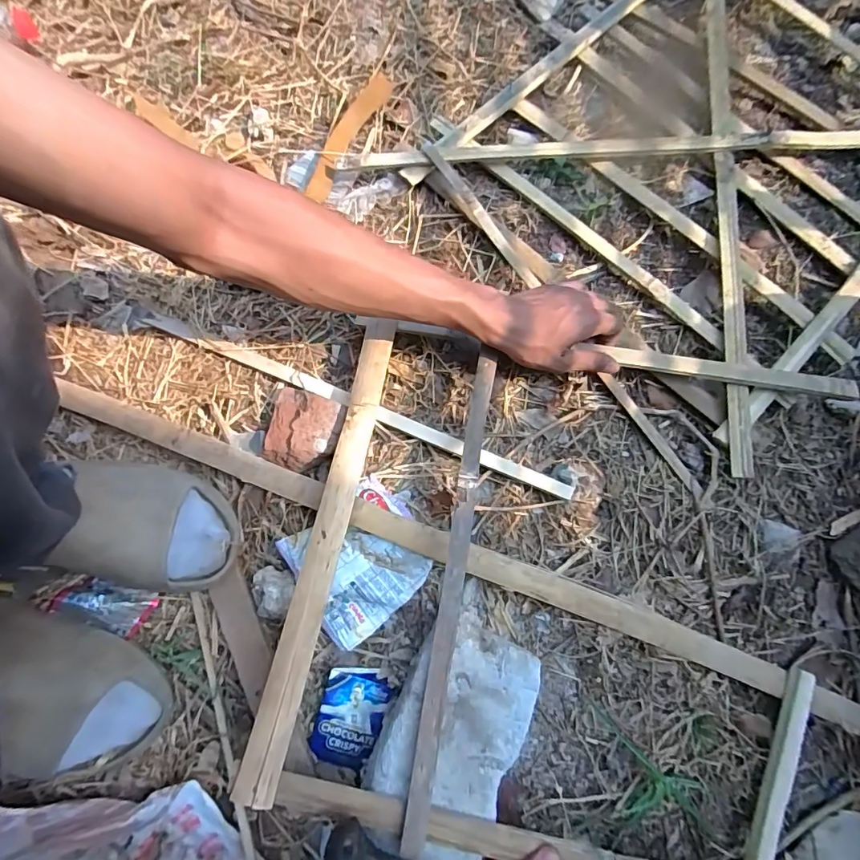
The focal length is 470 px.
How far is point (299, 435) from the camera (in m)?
0.456
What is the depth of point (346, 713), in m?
0.431
